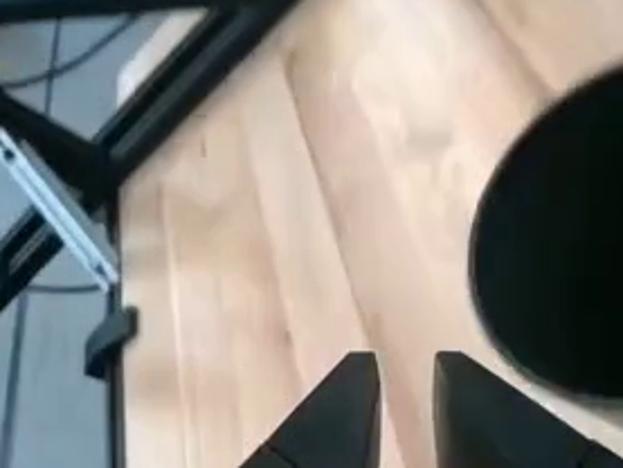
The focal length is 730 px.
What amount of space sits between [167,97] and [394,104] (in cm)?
25.6

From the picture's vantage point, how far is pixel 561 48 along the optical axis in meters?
0.353

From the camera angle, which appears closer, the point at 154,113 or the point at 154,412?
the point at 154,412

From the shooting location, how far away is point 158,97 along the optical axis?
2.094 feet

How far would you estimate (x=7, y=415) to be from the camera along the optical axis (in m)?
2.464

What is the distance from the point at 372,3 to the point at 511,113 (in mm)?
174

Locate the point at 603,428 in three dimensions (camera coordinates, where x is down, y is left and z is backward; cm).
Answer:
(7.1, -10.6, -25.7)

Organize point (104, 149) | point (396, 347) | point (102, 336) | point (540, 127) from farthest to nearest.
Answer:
1. point (104, 149)
2. point (102, 336)
3. point (396, 347)
4. point (540, 127)

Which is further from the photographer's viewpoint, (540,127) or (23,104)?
(23,104)

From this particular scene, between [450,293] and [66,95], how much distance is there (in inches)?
19.42

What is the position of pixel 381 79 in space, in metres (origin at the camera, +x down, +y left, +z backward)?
(-0.094, -0.043, -0.449)

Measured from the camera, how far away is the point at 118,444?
477 mm

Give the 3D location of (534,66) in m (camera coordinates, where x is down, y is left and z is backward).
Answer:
(-0.083, -0.111, -0.362)

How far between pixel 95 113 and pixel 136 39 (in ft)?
0.264

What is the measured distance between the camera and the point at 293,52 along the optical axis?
1.762ft

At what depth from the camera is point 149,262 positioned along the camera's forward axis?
1.825ft

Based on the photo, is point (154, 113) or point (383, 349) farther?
point (154, 113)

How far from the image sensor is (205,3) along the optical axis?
0.560m

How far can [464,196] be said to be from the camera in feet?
1.170

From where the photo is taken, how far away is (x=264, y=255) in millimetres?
455

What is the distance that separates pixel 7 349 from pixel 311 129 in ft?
8.328

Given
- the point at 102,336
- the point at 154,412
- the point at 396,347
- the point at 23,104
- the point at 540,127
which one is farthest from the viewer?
the point at 23,104

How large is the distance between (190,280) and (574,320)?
1.158ft
